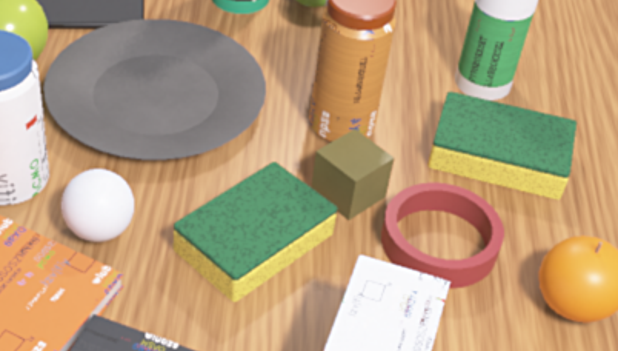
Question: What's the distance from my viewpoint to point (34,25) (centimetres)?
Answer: 90.4 cm

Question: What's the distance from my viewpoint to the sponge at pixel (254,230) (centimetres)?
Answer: 78.1 cm

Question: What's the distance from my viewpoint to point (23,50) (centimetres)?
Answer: 75.1 cm

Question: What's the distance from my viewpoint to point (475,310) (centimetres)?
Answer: 78.7 cm

